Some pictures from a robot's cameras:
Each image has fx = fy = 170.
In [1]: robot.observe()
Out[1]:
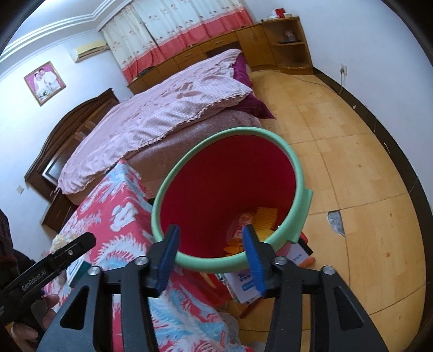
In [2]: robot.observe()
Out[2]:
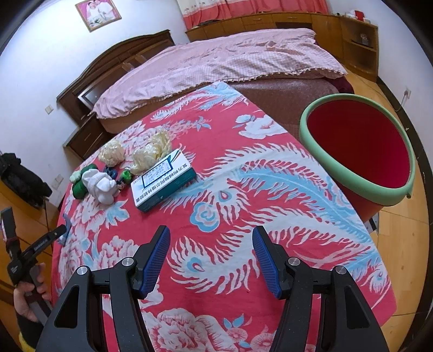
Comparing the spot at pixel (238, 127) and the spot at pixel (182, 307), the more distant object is the spot at pixel (238, 127).
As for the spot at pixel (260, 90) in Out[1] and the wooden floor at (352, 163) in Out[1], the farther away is the spot at pixel (260, 90) in Out[1].
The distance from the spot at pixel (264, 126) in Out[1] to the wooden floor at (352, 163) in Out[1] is 0.71m.
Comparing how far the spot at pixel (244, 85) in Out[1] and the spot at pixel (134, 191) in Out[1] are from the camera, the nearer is the spot at pixel (134, 191) in Out[1].
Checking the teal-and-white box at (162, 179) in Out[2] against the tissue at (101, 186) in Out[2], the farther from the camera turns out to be the tissue.
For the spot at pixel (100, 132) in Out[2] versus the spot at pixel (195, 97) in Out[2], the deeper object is the spot at pixel (100, 132) in Out[2].
